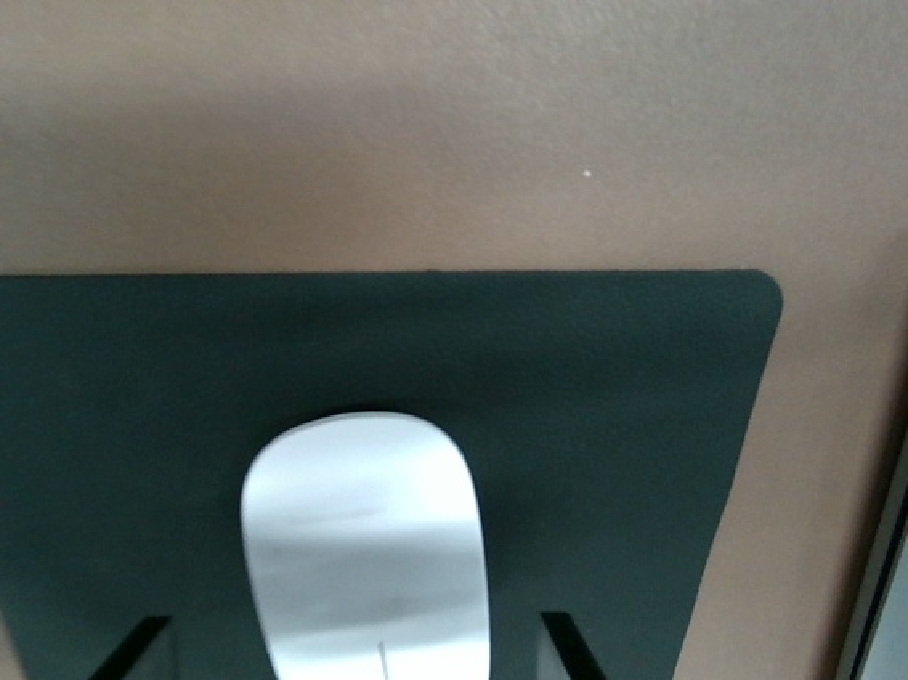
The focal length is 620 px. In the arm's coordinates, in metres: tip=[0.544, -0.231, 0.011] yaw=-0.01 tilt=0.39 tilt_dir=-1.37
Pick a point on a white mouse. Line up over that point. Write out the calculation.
White mouse: at (364, 562)
Going straight down, the gripper lands at: (360, 626)
Gap right in the image ≈ 0.002 m
Gap up in the image ≈ 0.024 m
Image right, in the arm's axes = (cos(yaw), sin(yaw)) = (cos(-0.01), sin(-0.01)) = (1.000, -0.010)
Image up, in the arm's axes = (-sin(yaw), cos(yaw)) = (0.010, 1.000)
Move = gap right × image right + gap up × image up = 0.002 × (1.000, -0.010) + 0.024 × (0.010, 1.000) = (0.002, 0.024) m
Goal = tip + move = (0.544, -0.231) + (0.002, 0.024) = (0.546, -0.207) m
Distance to move = √(0.002² + 0.024²) = 0.024 m
Lined up to begin with (within 0.02 m)? 0.024 ≥ 0.02, so no
